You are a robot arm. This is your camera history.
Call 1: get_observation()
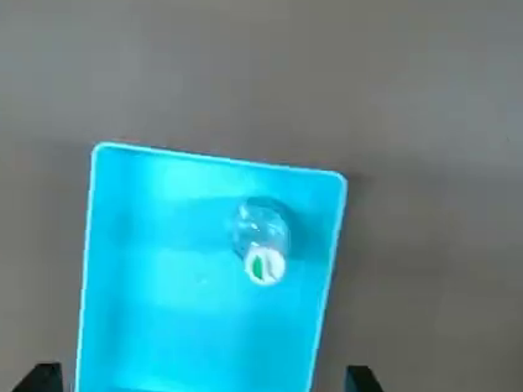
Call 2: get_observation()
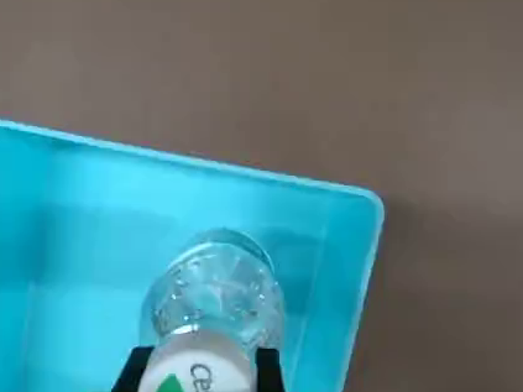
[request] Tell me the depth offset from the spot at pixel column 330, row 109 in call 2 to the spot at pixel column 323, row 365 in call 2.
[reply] about -5.6 cm
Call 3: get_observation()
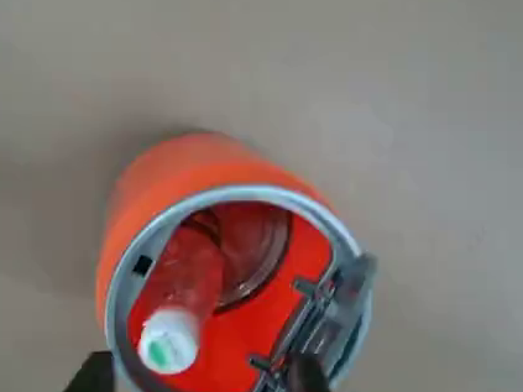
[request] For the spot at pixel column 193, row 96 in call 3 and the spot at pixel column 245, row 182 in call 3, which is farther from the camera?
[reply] the spot at pixel column 193, row 96 in call 3
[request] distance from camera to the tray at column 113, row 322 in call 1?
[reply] about 55.9 cm
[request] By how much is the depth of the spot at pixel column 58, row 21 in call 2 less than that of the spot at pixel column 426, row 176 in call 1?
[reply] 20.0 cm
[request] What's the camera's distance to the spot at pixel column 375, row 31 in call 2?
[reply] about 37.6 cm
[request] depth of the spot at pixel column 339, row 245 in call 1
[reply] about 57.4 cm
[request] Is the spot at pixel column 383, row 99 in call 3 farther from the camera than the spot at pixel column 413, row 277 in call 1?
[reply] no
